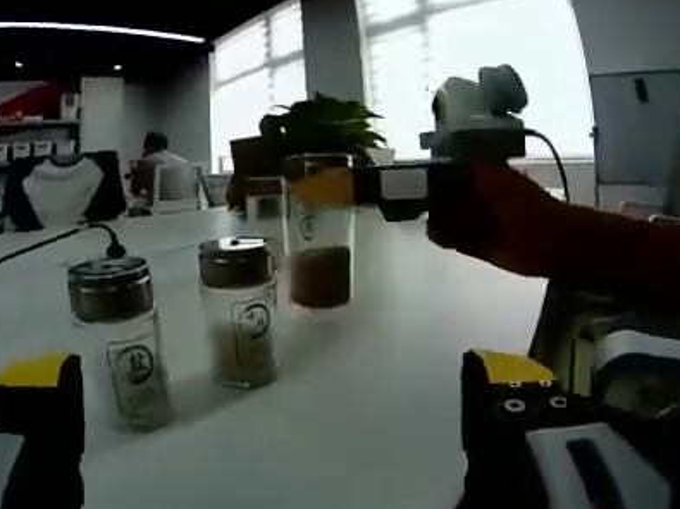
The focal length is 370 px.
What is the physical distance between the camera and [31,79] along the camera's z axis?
3168 millimetres

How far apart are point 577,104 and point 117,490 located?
2.49 m

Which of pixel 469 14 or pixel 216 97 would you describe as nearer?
pixel 469 14

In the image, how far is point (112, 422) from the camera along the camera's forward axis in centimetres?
15.2

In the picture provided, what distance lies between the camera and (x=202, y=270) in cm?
19.8

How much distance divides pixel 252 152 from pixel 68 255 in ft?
2.35

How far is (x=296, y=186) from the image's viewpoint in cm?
25.6

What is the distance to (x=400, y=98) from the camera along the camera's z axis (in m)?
2.55

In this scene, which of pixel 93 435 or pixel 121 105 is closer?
pixel 93 435

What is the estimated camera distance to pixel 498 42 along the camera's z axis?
6.462ft

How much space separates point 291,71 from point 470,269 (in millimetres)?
3319

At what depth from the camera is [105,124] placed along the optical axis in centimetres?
407.9

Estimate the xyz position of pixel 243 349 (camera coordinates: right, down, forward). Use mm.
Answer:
(-54, 57, 202)

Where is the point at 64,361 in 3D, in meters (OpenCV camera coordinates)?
(-0.081, 0.037, 0.084)

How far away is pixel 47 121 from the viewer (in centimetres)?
330.2

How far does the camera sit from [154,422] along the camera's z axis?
158mm

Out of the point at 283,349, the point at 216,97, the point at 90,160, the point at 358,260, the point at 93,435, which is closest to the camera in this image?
the point at 93,435

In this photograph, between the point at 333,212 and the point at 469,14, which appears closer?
the point at 333,212

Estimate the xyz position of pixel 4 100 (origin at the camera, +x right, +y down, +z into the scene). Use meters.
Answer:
(-4.432, -1.917, 2.924)

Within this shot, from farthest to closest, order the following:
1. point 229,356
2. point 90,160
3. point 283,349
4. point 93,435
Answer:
1. point 90,160
2. point 283,349
3. point 229,356
4. point 93,435

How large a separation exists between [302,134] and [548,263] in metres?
0.88

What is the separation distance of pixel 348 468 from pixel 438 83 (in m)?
2.65

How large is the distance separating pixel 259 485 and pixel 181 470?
36 mm
